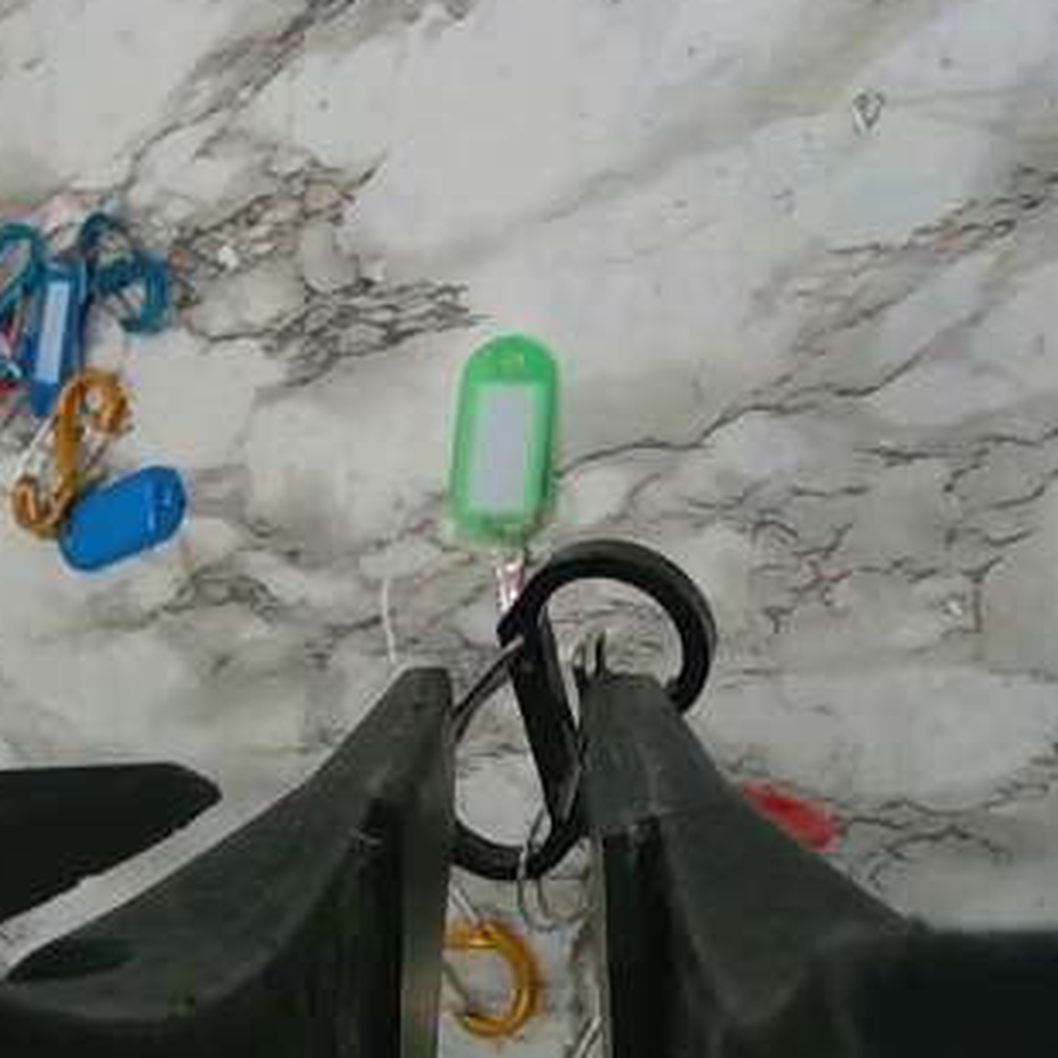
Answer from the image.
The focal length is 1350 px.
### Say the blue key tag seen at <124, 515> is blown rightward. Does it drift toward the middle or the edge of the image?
The middle

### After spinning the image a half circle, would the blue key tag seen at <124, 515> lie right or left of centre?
Right

